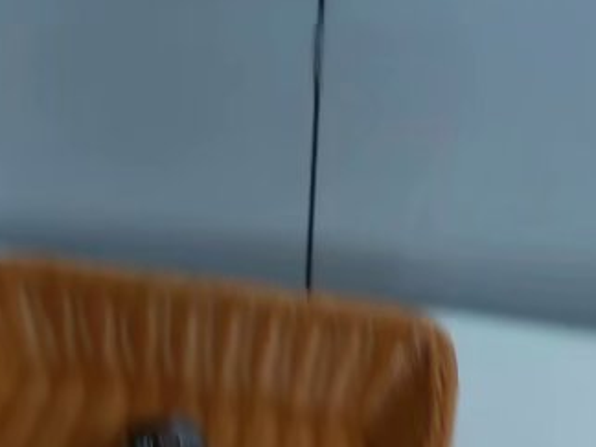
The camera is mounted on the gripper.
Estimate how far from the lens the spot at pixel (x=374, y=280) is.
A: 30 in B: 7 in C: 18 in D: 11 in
A
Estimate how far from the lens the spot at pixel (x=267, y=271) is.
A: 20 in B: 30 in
B
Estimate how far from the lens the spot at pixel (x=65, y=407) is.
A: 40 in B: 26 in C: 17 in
B
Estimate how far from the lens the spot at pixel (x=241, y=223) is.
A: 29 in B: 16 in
A
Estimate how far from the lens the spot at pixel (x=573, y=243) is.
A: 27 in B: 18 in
A
